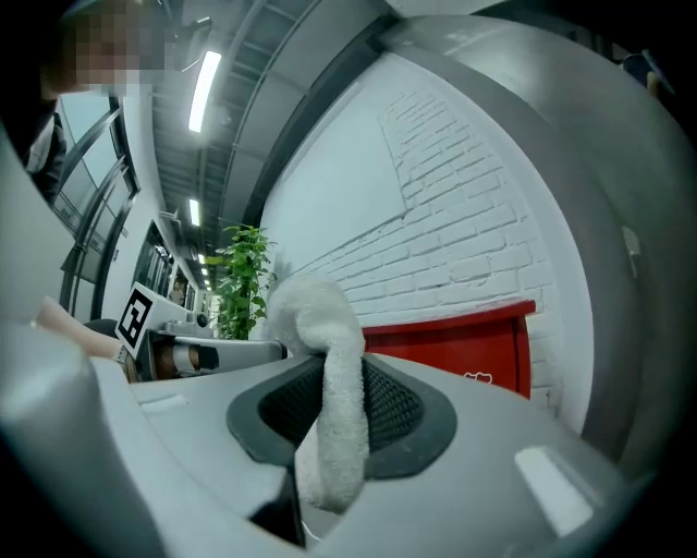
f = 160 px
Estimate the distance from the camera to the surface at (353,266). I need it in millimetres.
804

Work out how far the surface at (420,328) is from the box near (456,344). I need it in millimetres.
68

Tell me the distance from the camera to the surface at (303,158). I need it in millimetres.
1797

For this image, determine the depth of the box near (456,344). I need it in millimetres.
232

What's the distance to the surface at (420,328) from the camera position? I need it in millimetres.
274

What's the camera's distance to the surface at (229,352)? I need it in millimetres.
113

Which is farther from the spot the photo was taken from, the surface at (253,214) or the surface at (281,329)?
surface at (253,214)

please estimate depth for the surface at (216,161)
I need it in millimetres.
2160

